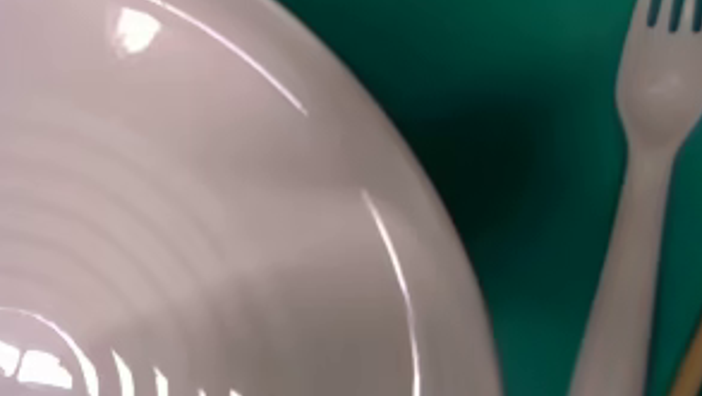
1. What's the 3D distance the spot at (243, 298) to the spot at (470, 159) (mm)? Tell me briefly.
About 124 mm, straight-line.
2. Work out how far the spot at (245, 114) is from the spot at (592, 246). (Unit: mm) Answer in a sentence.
The distance is about 143 mm.
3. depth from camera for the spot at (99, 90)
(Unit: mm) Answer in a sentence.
The depth is 130 mm.
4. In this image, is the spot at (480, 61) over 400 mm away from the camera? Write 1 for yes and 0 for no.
0
